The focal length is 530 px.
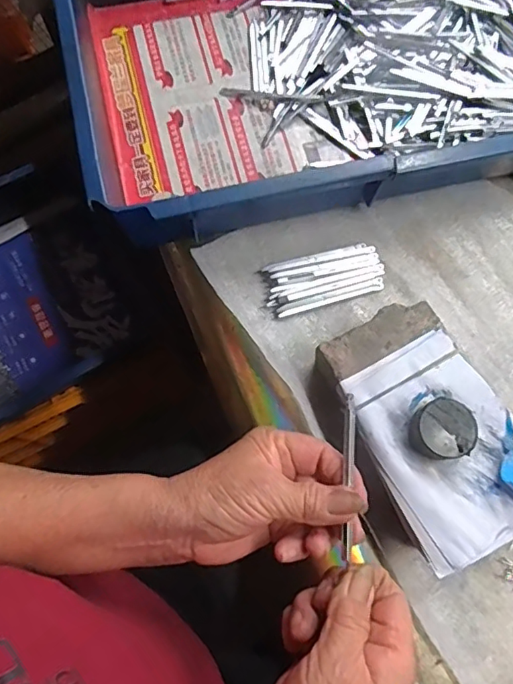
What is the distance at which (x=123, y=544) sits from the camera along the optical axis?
0.986 feet

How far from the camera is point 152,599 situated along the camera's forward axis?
1.164 ft

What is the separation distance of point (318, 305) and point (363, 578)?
208mm

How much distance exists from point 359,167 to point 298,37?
0.186 meters

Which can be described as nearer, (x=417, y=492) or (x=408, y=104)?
(x=417, y=492)

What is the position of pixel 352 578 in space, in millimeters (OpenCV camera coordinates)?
(51, 126, 290)

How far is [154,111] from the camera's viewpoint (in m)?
0.468

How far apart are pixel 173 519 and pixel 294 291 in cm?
20.4

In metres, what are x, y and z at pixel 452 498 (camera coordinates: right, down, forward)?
(0.129, 0.102, 0.355)

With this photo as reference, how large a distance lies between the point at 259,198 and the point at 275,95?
140 millimetres

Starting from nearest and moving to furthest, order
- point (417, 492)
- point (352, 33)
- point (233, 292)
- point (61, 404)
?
point (417, 492) → point (233, 292) → point (352, 33) → point (61, 404)

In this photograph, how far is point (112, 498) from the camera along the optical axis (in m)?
0.299

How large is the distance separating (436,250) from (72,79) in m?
0.312

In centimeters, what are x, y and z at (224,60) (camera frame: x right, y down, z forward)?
(-3.0, -25.8, 48.0)

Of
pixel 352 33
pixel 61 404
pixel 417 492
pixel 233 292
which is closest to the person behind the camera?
pixel 417 492

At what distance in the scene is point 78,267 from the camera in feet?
2.336

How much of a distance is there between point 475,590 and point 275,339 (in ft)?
0.744

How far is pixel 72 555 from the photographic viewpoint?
11.90 inches

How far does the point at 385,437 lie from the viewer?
0.364 meters

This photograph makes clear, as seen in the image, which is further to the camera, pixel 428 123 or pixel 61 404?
pixel 61 404

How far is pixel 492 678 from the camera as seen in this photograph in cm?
36.3

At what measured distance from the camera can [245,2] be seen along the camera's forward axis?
1.616 ft

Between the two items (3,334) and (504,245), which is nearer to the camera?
(504,245)
